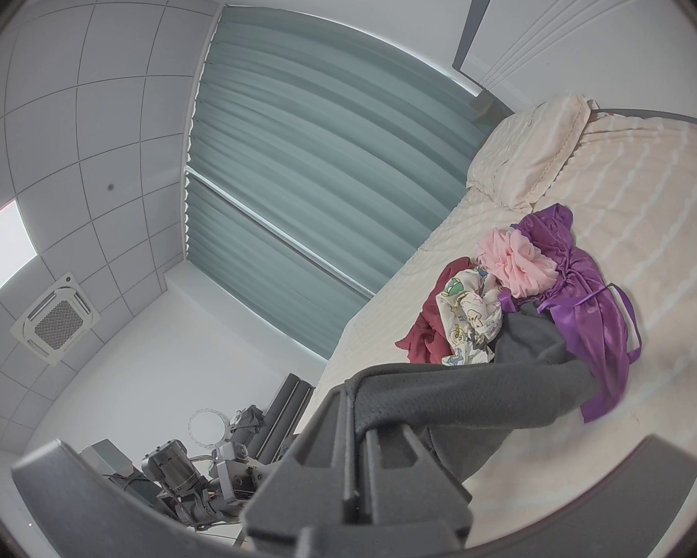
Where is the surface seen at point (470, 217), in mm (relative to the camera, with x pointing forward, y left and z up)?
(811, -520, 257)

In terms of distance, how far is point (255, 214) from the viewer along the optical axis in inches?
79.66

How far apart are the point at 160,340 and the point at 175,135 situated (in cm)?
266.7

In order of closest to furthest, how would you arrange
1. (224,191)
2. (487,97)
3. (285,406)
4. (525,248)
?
1. (525,248)
2. (487,97)
3. (224,191)
4. (285,406)

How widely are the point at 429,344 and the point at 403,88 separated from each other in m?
1.528

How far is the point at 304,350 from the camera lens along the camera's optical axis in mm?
3057

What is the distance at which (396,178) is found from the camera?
1.439 m

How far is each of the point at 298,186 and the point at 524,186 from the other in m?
1.641

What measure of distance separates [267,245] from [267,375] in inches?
73.83

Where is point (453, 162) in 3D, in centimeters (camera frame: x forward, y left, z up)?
(125.1, -71.8, 79.3)

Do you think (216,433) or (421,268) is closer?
(421,268)

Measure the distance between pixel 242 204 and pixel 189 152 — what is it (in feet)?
3.166

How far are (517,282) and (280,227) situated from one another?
6.651 ft

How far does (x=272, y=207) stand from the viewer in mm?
1915

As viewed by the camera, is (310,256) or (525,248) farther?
(310,256)

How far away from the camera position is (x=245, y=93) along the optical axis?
52.64 inches

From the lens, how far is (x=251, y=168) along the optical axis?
1.744 m

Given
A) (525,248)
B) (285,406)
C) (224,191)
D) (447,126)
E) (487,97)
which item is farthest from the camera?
(285,406)

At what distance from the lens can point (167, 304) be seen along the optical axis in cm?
271.4

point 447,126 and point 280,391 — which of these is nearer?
point 447,126

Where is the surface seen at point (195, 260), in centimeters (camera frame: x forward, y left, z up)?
(291.4, 239.7, 28.3)

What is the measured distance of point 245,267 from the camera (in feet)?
8.367

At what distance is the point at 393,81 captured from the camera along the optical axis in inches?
41.86
